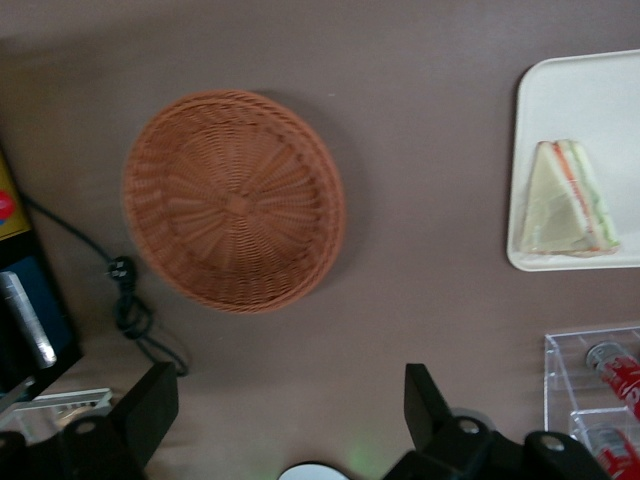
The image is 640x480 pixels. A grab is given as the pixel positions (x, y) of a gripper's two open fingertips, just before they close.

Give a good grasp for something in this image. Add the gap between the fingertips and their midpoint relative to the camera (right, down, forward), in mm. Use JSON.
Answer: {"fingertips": [[113, 291], [143, 297]], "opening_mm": 51, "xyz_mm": [-308, 78, 614]}

